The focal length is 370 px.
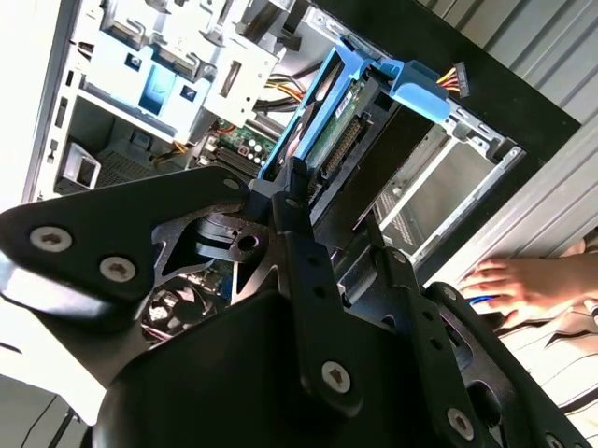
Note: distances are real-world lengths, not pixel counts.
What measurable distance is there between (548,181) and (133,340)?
0.553 meters

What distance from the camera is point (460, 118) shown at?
0.906ft

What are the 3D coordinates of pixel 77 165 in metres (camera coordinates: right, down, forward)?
(-0.192, -0.049, 0.319)

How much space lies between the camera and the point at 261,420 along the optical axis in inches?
2.37

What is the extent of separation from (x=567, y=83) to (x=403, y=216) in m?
0.242

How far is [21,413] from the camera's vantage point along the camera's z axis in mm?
1266

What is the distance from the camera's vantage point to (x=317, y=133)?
165mm

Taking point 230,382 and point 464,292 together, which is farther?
point 464,292

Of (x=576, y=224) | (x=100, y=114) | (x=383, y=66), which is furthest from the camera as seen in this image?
(x=576, y=224)

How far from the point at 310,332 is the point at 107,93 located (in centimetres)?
27.9

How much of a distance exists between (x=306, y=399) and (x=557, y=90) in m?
0.505

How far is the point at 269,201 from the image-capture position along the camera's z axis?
127 mm

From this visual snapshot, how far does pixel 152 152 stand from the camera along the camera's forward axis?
18.48 inches

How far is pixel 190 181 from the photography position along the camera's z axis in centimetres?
10.3

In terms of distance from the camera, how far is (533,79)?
0.419 m

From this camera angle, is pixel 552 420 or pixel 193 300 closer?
pixel 552 420

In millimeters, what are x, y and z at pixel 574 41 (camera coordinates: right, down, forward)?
(301, -197, 398)
